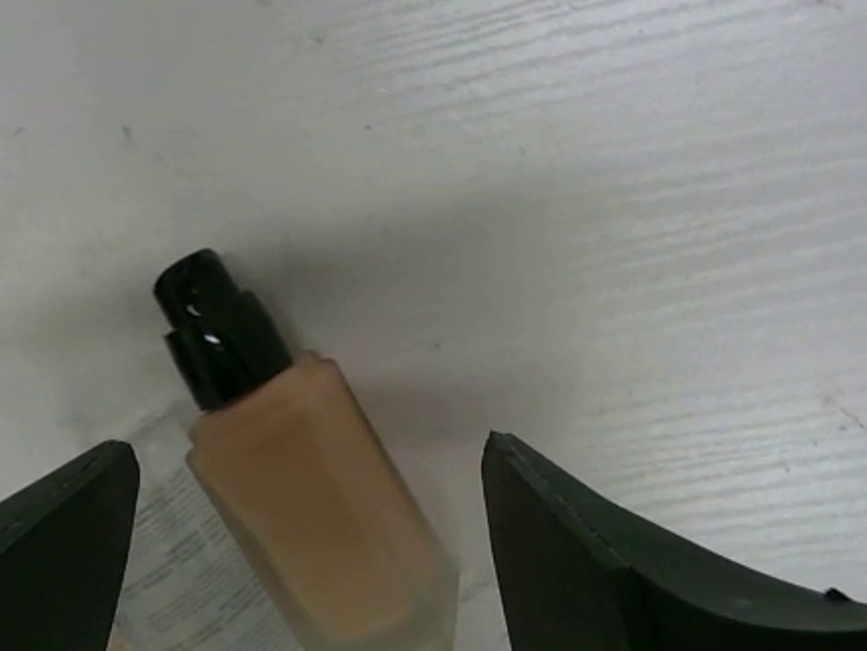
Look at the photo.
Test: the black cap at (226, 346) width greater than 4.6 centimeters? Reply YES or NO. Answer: NO.
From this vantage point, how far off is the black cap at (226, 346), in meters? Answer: 0.17
